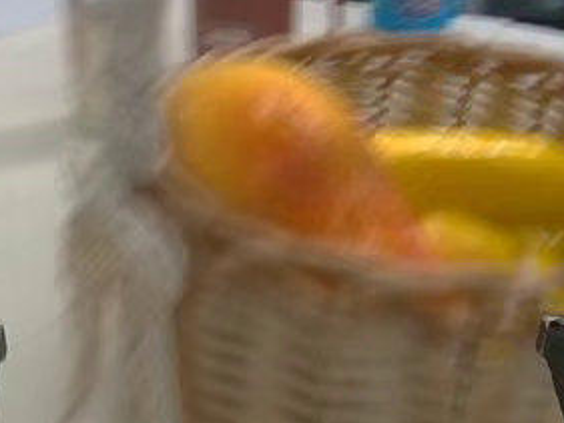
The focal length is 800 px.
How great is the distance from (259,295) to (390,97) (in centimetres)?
18.8

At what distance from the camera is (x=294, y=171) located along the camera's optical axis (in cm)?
21.4

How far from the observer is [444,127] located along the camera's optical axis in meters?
0.354

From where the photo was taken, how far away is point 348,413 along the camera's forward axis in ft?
0.627

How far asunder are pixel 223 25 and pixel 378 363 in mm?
507

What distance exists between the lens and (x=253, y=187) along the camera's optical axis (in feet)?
0.700

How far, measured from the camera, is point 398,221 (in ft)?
0.691

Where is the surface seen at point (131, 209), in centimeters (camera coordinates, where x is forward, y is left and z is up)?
(21.1, 4.0, 0.0)

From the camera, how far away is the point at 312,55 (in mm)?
343

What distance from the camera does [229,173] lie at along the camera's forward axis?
0.217 meters

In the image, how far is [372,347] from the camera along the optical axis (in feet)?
0.602

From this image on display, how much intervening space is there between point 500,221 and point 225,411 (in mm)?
135

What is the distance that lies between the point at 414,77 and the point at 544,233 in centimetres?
9.3

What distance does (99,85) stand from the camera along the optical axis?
0.207m

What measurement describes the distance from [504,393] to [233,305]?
6.7 cm

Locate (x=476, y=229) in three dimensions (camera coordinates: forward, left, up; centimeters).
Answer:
(28.8, -6.7, -0.7)

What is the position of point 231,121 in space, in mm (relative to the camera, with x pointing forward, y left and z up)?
(225, 14, 25)
